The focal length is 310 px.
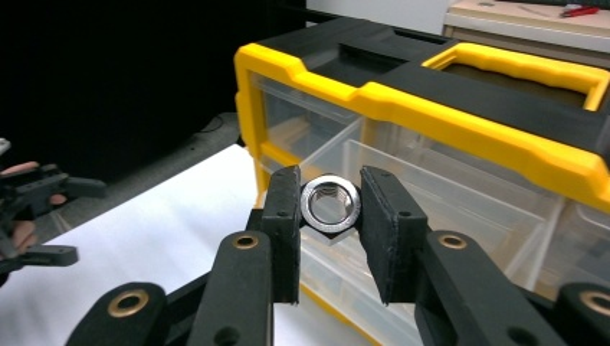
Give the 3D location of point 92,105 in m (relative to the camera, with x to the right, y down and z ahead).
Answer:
(-0.837, -0.264, 1.229)

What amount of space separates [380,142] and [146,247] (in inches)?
16.98

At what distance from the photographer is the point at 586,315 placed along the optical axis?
0.053 meters

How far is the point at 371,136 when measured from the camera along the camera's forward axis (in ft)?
0.715

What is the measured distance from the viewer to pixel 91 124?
4.118ft

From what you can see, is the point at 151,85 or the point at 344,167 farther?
the point at 151,85

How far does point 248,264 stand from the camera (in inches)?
2.44

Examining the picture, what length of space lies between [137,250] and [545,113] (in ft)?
1.741

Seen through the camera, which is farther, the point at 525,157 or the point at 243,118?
the point at 243,118

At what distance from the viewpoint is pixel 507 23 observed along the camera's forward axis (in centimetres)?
106.9

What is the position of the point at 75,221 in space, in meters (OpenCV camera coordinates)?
(-0.988, 0.209, 1.341)

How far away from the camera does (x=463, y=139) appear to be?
17.2 centimetres

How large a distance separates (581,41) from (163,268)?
1296 mm

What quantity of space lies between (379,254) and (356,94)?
0.141 m

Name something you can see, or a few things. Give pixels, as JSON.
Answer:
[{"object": "nut", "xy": [330, 203]}]

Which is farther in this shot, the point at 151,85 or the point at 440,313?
the point at 151,85

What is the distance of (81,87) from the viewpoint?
1171mm

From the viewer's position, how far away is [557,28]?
101.4 cm
